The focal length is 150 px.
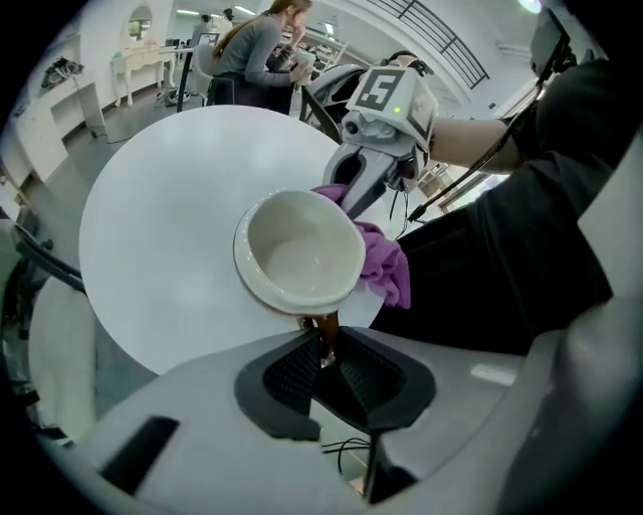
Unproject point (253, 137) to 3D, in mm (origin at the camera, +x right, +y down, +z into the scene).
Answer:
(-133, -213, 220)

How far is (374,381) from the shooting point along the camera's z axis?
0.071 m

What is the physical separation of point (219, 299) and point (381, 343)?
0.142 metres

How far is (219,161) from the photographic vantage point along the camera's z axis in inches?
6.77

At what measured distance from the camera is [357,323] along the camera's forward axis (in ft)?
0.620

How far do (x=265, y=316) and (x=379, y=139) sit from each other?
21.9 cm

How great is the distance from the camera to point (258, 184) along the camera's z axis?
0.193 m

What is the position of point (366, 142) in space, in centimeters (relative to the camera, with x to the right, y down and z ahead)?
(4.6, -13.1, 15.1)

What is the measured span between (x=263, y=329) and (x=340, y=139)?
3.443 ft

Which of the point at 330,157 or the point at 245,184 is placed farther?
the point at 330,157

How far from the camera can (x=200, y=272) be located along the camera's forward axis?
122mm

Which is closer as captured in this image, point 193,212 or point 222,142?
point 193,212

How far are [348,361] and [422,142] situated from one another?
0.705 feet

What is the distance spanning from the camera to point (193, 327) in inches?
3.99

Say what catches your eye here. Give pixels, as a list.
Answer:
- mug (299, 248)
- seated person (263, 50)

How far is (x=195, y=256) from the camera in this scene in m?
0.123

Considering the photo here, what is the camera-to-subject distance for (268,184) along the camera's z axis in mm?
202

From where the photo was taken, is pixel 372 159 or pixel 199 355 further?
pixel 372 159
